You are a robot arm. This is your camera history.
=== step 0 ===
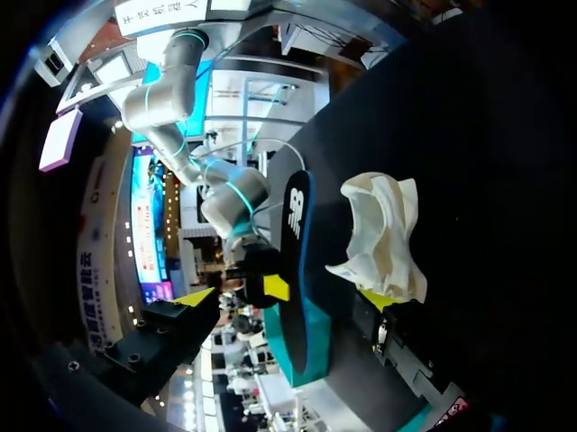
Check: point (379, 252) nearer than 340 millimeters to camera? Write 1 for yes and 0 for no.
1
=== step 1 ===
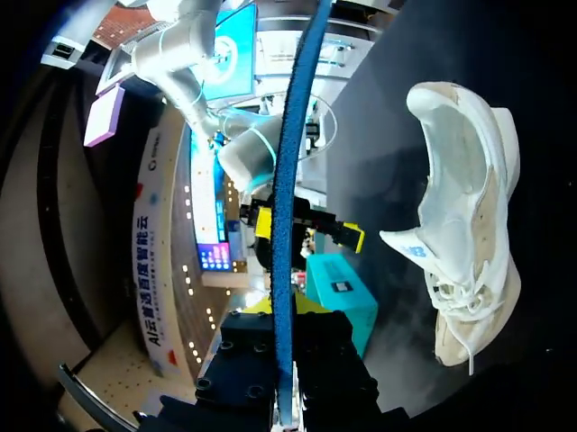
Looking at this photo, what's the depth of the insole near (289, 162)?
60 millimeters
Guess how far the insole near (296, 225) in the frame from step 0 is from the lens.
217 millimeters
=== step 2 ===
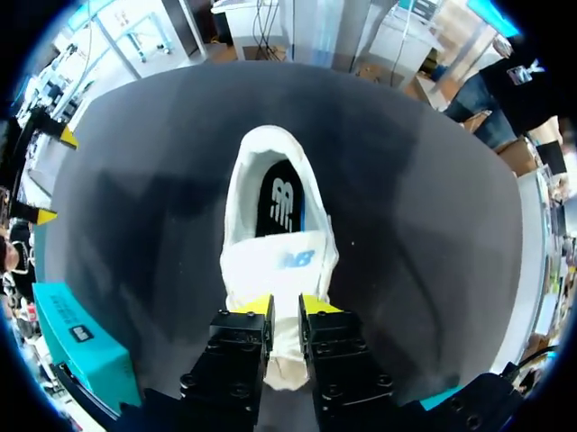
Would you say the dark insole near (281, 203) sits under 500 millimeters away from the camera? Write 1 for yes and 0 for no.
1
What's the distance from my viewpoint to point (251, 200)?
193 millimeters
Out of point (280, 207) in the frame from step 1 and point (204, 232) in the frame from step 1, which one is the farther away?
point (204, 232) in the frame from step 1
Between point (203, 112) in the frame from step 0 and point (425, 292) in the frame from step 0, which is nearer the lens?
point (425, 292) in the frame from step 0
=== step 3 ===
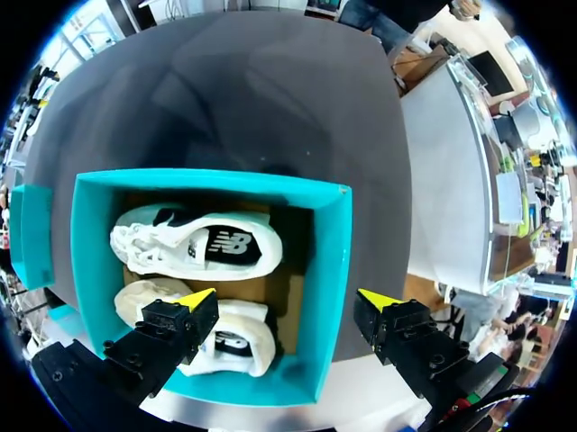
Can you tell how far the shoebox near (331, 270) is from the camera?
210 millimeters
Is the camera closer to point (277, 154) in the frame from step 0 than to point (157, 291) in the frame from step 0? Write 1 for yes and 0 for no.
1
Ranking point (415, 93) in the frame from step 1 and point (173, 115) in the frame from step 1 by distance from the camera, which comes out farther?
point (173, 115) in the frame from step 1
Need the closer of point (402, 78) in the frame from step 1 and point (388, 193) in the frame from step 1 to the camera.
point (402, 78) in the frame from step 1
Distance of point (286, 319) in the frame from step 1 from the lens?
64 millimeters
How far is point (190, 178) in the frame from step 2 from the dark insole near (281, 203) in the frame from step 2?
158 millimeters
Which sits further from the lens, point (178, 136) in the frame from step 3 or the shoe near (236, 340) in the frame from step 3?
point (178, 136) in the frame from step 3
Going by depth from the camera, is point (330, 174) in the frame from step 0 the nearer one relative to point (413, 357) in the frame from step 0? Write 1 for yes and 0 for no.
0
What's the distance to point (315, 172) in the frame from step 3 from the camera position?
327 millimeters
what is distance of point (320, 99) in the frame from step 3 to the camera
335 millimeters
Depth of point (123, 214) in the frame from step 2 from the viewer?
254 millimeters
